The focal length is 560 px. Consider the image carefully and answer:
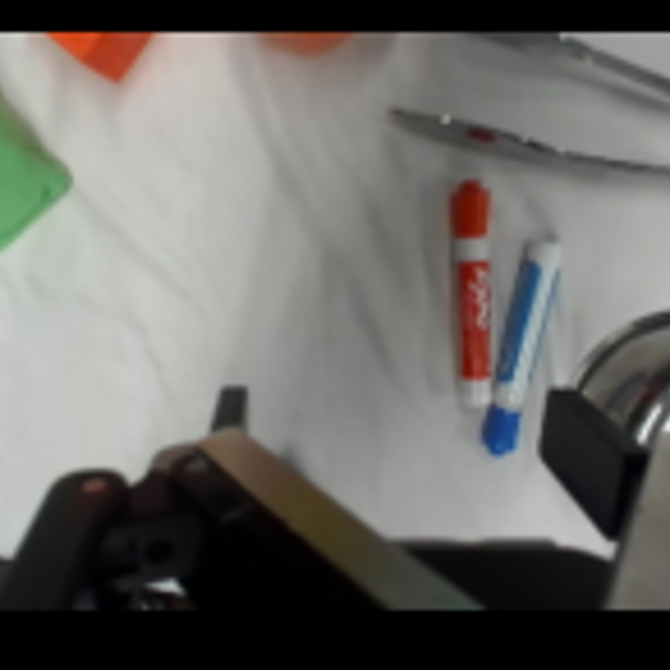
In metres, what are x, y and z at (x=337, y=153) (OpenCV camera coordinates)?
(0.001, -0.096, 0.293)

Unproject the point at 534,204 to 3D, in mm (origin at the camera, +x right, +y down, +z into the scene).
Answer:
(106, -71, 308)

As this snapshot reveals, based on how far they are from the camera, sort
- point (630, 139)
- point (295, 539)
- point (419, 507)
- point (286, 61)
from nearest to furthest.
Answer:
point (295, 539) → point (286, 61) → point (630, 139) → point (419, 507)

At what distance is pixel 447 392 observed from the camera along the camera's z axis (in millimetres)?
330

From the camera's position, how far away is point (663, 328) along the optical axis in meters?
0.32

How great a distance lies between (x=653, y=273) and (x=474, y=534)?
0.601 feet

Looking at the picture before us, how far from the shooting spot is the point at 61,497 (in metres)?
0.09

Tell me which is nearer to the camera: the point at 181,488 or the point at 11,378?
the point at 181,488

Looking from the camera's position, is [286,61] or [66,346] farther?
[66,346]

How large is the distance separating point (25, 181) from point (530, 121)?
25.9cm

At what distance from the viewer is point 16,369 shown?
307 mm

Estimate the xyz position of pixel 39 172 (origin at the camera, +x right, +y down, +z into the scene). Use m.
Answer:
(-0.148, -0.082, 0.264)

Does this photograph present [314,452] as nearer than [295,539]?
No

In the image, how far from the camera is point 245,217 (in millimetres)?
297

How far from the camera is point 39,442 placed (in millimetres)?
318

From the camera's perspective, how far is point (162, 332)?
0.31m

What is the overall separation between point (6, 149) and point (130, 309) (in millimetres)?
101

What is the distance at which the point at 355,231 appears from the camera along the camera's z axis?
11.97 inches

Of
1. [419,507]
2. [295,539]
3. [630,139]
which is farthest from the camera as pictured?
[419,507]

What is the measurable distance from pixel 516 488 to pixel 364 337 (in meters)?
0.13

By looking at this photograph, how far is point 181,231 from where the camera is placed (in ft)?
0.97

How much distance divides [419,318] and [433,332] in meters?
0.01

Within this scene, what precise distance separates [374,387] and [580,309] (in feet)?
0.40
